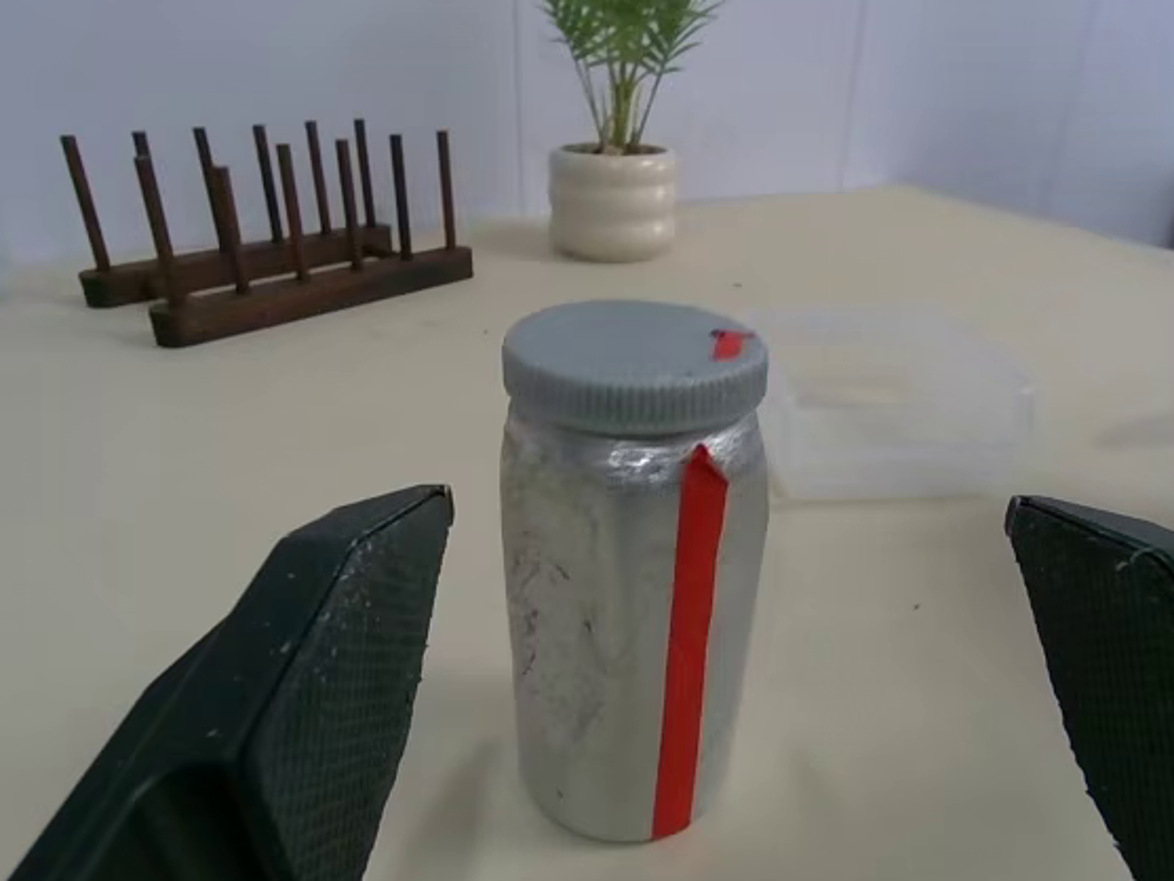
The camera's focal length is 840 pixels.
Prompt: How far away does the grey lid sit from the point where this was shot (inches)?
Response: 5.3

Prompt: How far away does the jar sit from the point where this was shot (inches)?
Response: 5.6

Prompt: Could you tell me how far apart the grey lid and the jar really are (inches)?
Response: 1.5

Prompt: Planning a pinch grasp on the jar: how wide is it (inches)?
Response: 1.8

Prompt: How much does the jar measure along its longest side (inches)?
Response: 4.2

